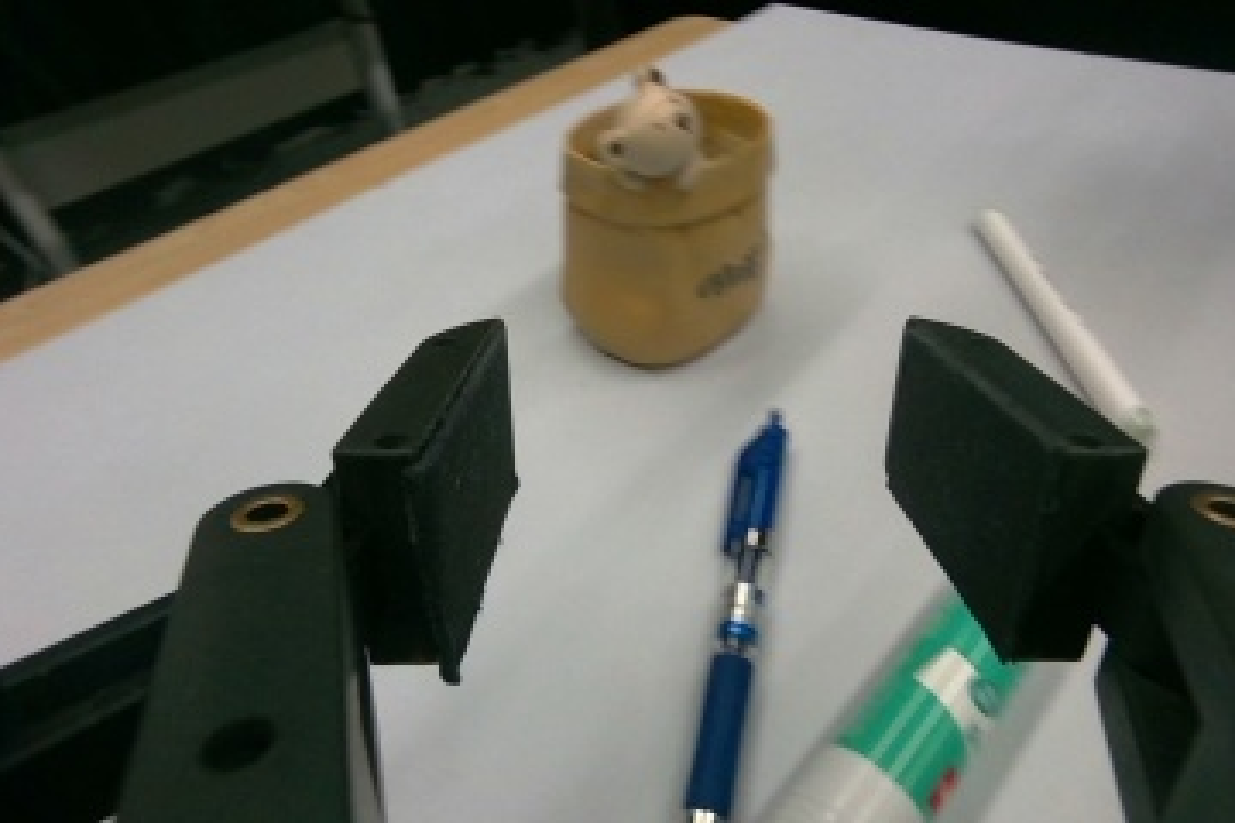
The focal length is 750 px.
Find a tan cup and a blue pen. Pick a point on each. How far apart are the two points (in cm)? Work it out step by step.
Tan cup: at (663, 282), depth ≈ 26.4 cm
Blue pen: at (759, 461), depth ≈ 23.9 cm
Difference across the image ≈ 6.8 cm
Depth difference = 26.4 - 23.9 = 2.5 cm
Straight-line distance = sqrt(difference across the image^2 + depth difference^2) = sqrt(6.8^2 + 2.5^2) = 7.2 cm
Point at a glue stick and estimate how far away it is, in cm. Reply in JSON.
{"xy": [879, 776], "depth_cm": 15.3}
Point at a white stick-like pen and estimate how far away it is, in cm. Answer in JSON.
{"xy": [1109, 389], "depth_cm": 25.2}
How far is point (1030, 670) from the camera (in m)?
0.193
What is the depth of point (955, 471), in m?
0.084
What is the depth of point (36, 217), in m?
1.316
